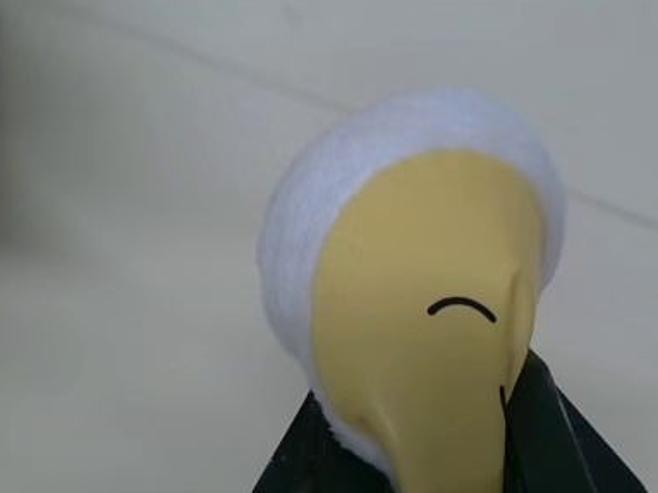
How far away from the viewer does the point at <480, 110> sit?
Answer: Somewhere near 85 millimetres.
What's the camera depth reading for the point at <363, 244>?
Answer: The point at <363, 244> sits about 68 millimetres away.
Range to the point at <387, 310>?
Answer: 65 millimetres or so.
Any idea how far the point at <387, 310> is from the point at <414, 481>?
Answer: I'd say 16 millimetres.
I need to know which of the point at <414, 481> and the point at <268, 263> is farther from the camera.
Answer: The point at <268, 263> is further away.
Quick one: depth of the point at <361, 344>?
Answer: It's roughly 66 millimetres from the lens.
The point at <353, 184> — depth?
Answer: Somewhere near 73 millimetres.
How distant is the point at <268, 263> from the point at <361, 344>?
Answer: Roughly 22 millimetres in a straight line.
